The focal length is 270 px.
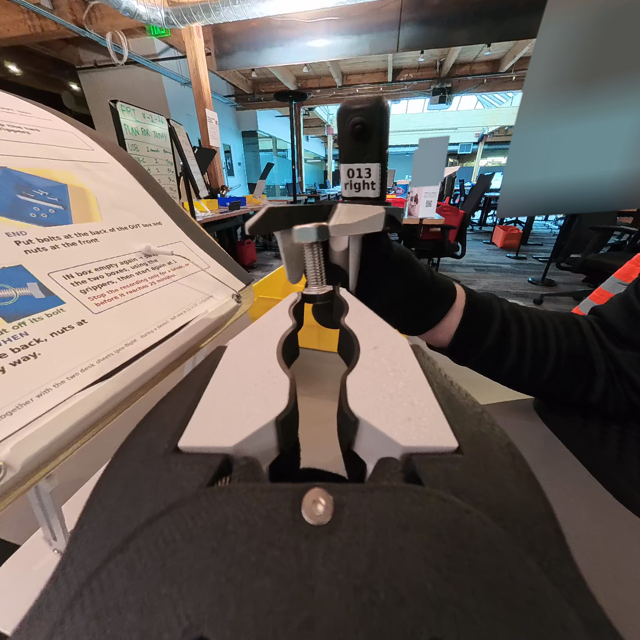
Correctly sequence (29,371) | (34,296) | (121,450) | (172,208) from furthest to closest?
1. (172,208)
2. (34,296)
3. (29,371)
4. (121,450)

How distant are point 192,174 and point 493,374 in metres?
1.45

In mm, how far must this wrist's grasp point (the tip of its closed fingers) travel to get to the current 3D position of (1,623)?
326

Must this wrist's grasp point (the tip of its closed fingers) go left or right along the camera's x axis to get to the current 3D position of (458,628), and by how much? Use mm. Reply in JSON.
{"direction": "right", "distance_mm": 19}

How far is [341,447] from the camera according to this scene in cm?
31.0

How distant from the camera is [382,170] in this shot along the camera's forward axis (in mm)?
250

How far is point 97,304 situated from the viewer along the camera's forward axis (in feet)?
0.62

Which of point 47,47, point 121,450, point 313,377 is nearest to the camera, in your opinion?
point 121,450

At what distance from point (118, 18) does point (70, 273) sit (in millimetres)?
5715

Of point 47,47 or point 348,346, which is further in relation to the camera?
point 47,47

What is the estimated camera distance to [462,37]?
309.6 cm

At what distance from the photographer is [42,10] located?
3.17m

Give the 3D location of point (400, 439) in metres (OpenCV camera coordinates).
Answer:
(0.019, 0.029, 0.064)

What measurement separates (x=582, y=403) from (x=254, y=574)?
0.42 meters

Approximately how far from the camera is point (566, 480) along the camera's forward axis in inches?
11.01

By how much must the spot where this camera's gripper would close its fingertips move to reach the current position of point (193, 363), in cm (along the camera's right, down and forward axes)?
(-13.3, 6.2, 13.1)

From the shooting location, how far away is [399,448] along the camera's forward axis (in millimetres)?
63

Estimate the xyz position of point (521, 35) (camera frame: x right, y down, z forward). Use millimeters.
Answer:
(2247, -3169, 2994)

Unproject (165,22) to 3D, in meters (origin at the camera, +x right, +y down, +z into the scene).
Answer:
(-1.800, -3.478, 3.136)

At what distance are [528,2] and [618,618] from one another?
4.87 meters

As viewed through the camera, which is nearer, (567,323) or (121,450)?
(121,450)

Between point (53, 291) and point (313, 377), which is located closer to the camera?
point (53, 291)

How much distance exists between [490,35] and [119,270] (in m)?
4.74

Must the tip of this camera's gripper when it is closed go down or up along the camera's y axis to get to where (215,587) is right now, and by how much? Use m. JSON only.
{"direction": "down", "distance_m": 0.055}

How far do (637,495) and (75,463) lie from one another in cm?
57.8

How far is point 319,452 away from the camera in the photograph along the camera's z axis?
1.030 feet

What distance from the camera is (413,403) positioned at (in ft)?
0.24
